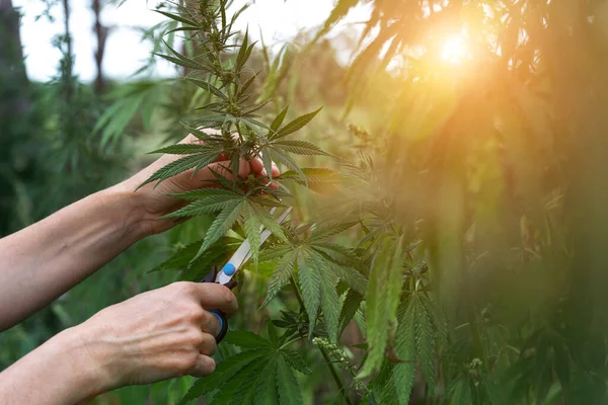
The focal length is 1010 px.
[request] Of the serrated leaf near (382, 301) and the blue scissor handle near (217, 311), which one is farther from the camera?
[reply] The blue scissor handle is the farther one.
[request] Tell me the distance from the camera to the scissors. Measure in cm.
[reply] I'd estimate 120.4 centimetres.
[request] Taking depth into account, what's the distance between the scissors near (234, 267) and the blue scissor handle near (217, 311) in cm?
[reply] The distance is about 6.5 centimetres.
